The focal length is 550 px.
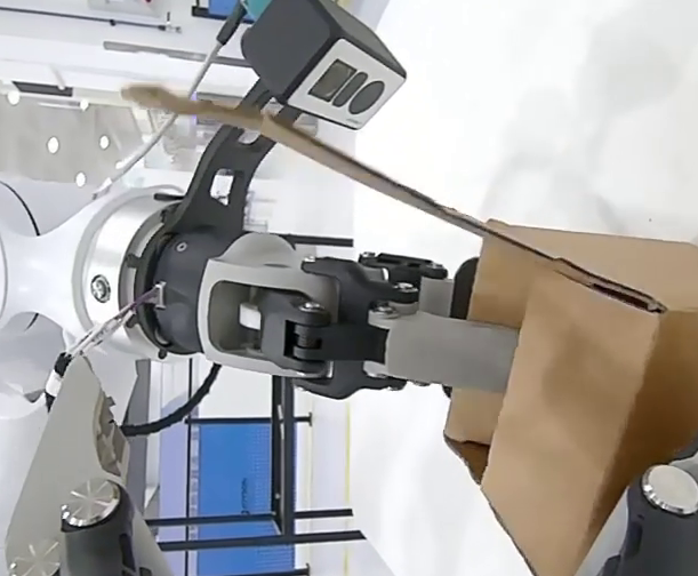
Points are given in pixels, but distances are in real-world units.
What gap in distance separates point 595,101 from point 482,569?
0.912 ft

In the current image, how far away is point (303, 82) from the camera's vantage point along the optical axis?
199 millimetres

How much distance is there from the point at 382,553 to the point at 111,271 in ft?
1.41

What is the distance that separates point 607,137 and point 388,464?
39.0 cm

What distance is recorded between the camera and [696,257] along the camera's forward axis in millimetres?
155

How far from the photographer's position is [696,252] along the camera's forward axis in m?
0.17

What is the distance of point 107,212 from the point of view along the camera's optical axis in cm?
23.2

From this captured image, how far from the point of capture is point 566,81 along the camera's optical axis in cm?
26.8

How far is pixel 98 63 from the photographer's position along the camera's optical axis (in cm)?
387.7

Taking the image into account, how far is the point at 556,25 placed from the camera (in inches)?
10.93

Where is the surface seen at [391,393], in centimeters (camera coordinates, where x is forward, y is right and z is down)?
(53.8, 3.7, 10.6)

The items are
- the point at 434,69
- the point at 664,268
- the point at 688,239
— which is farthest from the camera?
the point at 434,69

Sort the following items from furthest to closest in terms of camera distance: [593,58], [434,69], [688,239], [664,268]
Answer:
[434,69] → [593,58] → [688,239] → [664,268]

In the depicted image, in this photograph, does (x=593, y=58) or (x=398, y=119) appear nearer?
(x=593, y=58)

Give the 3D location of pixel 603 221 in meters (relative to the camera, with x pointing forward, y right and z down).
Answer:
(0.233, 0.110, -0.029)

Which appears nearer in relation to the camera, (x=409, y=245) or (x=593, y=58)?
(x=593, y=58)

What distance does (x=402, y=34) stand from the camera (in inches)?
21.40

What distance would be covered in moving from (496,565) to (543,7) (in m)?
0.32

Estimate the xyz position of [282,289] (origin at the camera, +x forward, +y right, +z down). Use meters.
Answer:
(0.182, -0.023, 0.001)

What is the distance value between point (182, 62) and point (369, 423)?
4.10 metres

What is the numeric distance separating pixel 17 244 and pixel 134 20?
168.96 inches

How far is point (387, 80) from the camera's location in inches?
8.84
